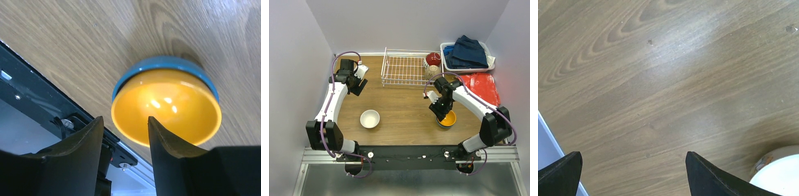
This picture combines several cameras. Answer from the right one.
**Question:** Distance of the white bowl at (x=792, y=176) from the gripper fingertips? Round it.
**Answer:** 23 cm

